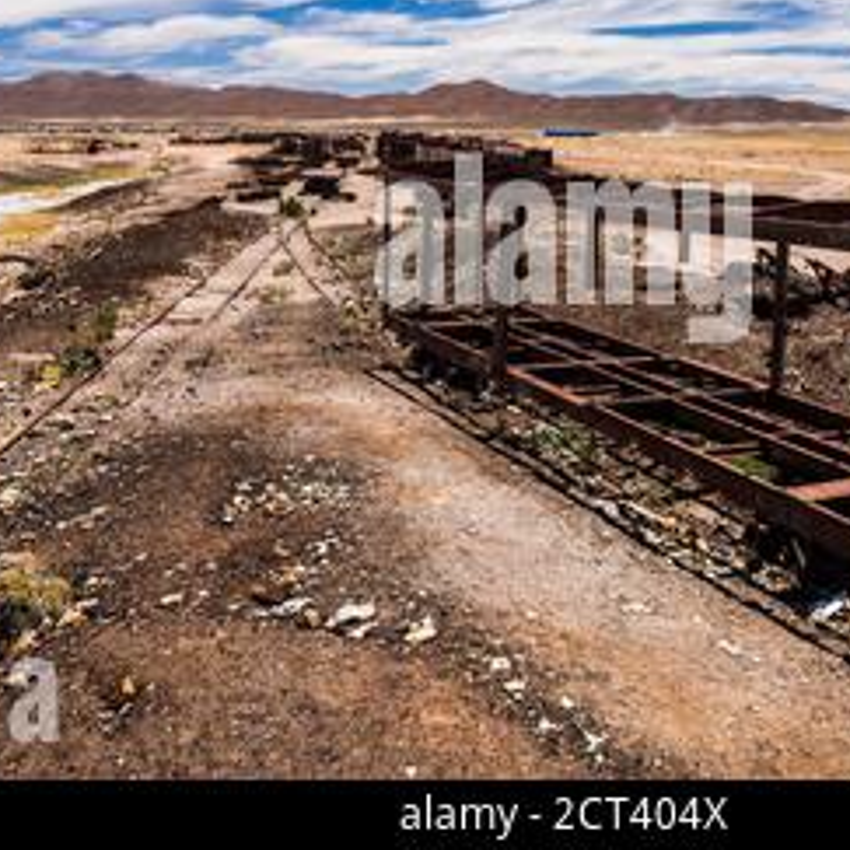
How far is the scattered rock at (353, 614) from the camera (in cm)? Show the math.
Edge pixels: (327, 618), (375, 616)
Physical span ≈ 28.1 cm
Span in the image = sqrt((375 - 327)^2 + (618 - 616)^2) = 48 px
Focal length ≈ 1110 px
Depth = focal length * physical span / span in the image = 1110 * 28.1 / 48 = 649.8 cm
